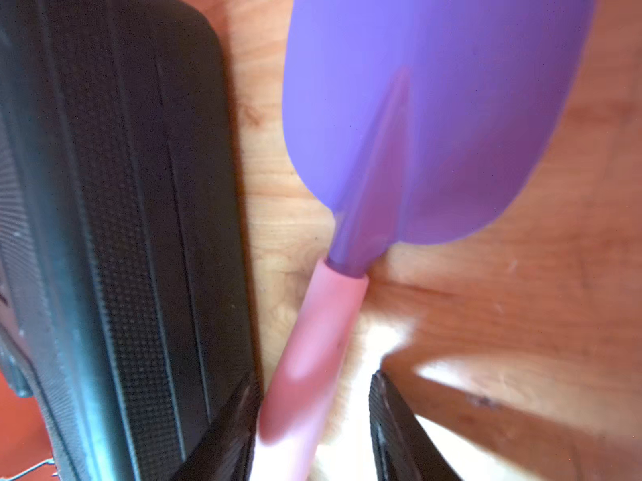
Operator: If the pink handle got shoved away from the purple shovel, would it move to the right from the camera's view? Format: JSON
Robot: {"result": "no"}
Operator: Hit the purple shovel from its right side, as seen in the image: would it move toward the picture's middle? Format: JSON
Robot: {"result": "yes"}
